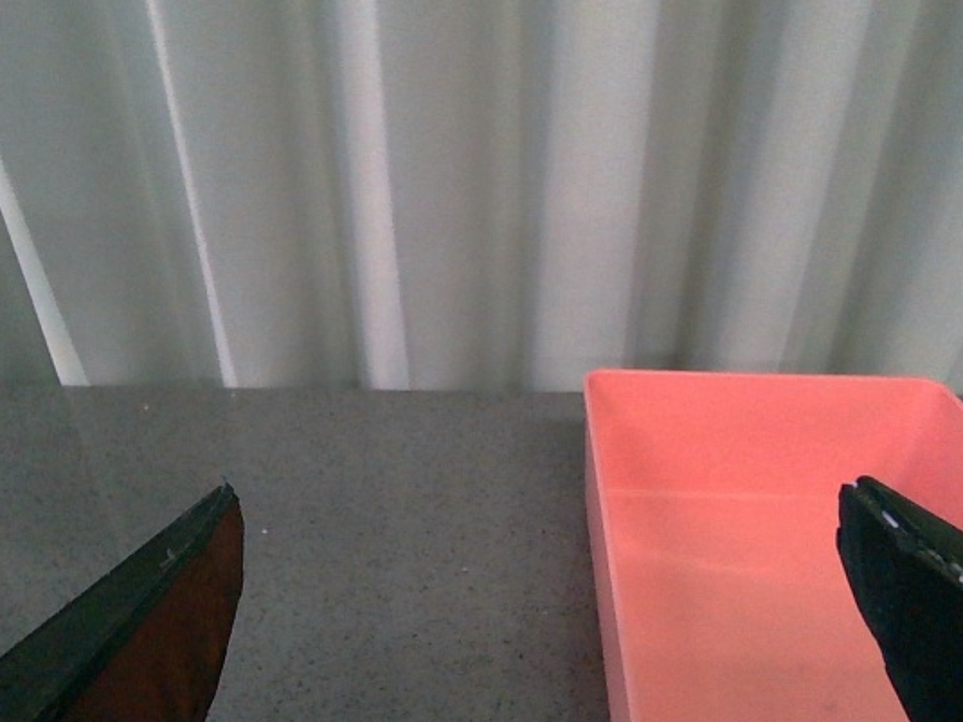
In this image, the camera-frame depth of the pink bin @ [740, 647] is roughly 16.5 inches.
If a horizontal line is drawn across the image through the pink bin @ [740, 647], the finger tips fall above it.
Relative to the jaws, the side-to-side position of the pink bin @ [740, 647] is 6.0 inches right.
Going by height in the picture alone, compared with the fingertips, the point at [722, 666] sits lower.
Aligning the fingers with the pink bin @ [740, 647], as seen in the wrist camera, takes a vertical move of 11.7 inches down.
